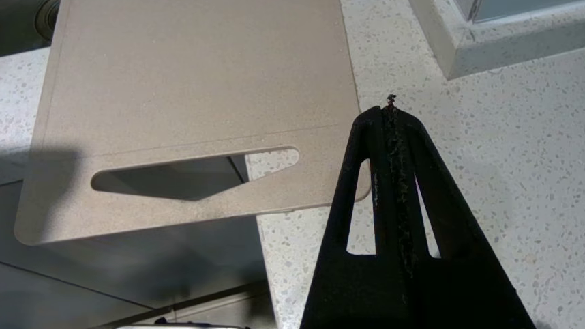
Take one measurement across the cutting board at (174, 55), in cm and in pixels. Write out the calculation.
Actual size ≈ 24.9 cm
Endpoints: (46, 72), (345, 33)
Size in the image = √((345 - 46)² + (72 - 33)²) = 302 px
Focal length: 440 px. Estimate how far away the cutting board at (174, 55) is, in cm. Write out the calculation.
Depth = focal length × actual size / size in the image = 440 × 24.9 / 302 = 36.3 cm
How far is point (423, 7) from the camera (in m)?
0.358
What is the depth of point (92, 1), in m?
0.393
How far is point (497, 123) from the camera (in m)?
0.335
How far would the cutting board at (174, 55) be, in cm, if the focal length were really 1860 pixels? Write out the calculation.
Depth = focal length × actual size / size in the image = 1860 × 24.9 / 302 = 153.4 cm
